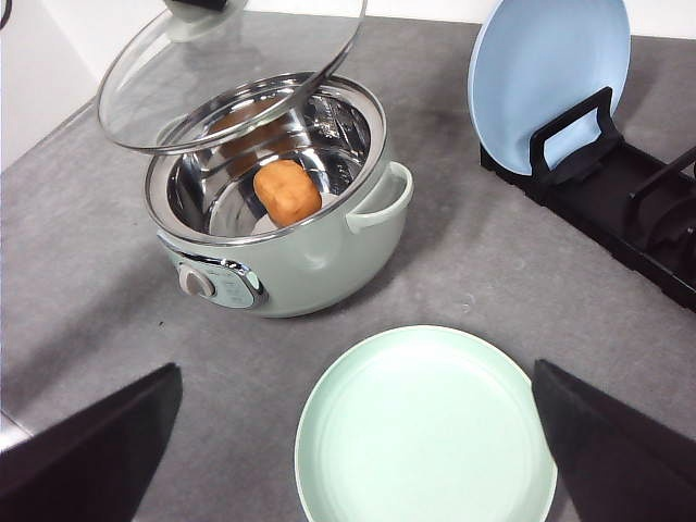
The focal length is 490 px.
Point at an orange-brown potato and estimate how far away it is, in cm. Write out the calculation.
Pixel: (286, 190)
Edges: (265, 204), (309, 177)
Apparent span = sqrt((309 - 265)^2 + (204 - 177)^2) = 52 px
Actual span ≈ 5.2 cm
Distance = focal length * actual span / apparent span = 490 * 5.2 / 52 = 49.0 cm
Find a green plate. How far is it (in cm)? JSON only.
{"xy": [419, 430], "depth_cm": 40.2}
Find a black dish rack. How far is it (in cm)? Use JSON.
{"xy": [632, 201], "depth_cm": 42.5}
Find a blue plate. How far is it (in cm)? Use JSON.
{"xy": [545, 54], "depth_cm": 50.1}
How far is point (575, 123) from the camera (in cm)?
52.8
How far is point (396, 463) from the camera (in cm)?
38.9
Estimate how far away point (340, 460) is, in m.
0.400
